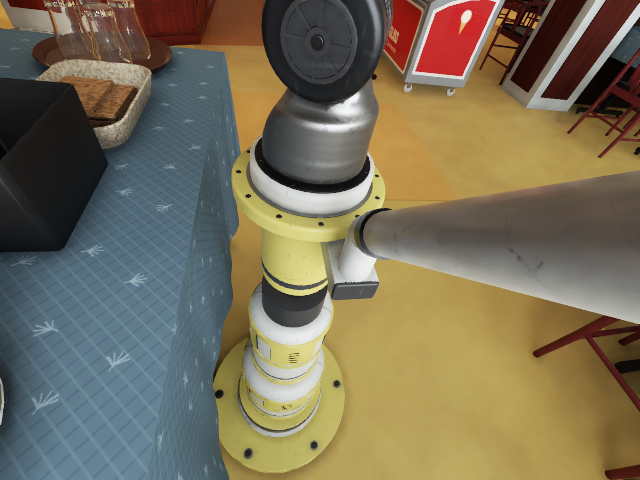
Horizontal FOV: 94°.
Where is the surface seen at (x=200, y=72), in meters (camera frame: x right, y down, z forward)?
(-0.293, -0.410, 0.736)

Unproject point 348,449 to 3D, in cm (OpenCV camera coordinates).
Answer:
(8.7, 63.7, 91.5)

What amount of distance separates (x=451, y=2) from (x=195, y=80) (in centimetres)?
259.5

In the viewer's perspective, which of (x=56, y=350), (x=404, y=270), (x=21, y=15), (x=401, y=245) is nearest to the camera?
(x=401, y=245)

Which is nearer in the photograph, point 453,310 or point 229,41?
point 453,310

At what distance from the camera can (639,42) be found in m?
2.587

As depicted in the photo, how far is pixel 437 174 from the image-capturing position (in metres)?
2.011

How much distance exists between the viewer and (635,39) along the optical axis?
261.5 centimetres

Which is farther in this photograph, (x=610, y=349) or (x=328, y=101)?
(x=610, y=349)

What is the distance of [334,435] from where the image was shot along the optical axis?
36.76 inches

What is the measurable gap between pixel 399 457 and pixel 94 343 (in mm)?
962

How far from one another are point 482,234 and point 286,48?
7.83 inches

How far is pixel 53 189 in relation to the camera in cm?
33.8

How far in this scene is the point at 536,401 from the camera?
1.093 m

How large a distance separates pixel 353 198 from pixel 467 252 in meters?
0.211

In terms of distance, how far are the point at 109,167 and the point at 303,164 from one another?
0.366 m

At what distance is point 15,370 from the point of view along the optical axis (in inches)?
10.57

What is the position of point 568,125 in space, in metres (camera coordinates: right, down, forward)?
(2.421, -1.115, 2.929)

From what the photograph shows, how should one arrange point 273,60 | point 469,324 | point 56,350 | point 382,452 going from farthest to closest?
1. point 469,324
2. point 382,452
3. point 56,350
4. point 273,60

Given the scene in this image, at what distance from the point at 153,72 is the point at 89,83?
7.46 inches

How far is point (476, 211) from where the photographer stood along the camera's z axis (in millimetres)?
96

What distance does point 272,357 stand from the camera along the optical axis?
22.27 inches

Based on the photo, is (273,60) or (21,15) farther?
(21,15)
